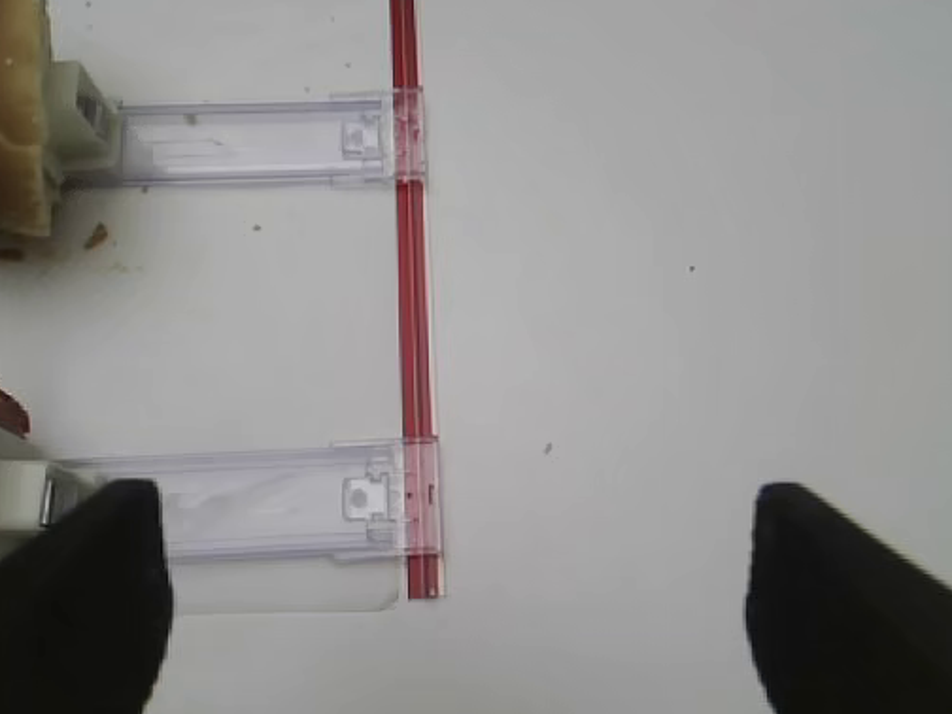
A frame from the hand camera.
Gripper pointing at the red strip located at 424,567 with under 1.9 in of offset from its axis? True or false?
false

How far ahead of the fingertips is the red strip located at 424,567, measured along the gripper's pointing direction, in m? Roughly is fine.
around 0.15 m

